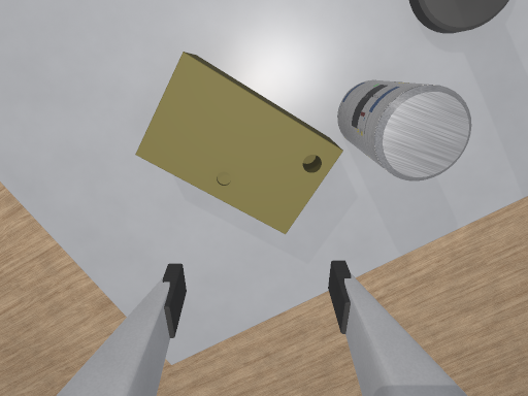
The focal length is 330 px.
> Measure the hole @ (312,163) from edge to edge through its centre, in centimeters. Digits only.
1.7
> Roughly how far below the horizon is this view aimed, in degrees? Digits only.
69
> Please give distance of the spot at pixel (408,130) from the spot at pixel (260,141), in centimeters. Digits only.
11.9
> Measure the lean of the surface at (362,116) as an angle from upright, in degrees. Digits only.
0
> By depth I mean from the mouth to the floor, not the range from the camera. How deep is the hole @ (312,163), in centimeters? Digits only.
3.1
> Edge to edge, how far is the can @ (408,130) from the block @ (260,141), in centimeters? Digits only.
1.2
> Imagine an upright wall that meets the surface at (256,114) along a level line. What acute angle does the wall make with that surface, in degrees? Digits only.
90
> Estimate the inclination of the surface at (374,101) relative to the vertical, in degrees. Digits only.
0
